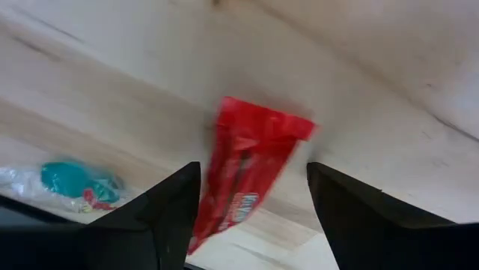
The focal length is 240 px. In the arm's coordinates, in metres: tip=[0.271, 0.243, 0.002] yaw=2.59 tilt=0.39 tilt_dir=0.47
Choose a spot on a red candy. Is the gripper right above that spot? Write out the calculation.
Red candy: pixel (247, 169)
Going straight down, the gripper lands at: (261, 174)
Error right in the picture ≈ -0.006 m
Error up in the picture ≈ 0.006 m
Picture right, in the arm's axes = (cos(yaw), sin(yaw)) = (cos(2.59), sin(2.59)) = (-0.852, 0.524)
Picture up, in the arm's axes = (-sin(yaw), cos(yaw)) = (-0.524, -0.852)
Move = error right × picture right + error up × picture up = -0.006 × (-0.852, 0.524) + 0.006 × (-0.524, -0.852) = (0.002, -0.008) m
Goal = tip + move = (0.271, 0.243) + (0.002, -0.008) = (0.273, 0.235) m
Distance to move = √(0.002² + (-0.008)²) = 0.008 m
Lined up (within 0.02 m)? 0.008 < 0.02, so yes
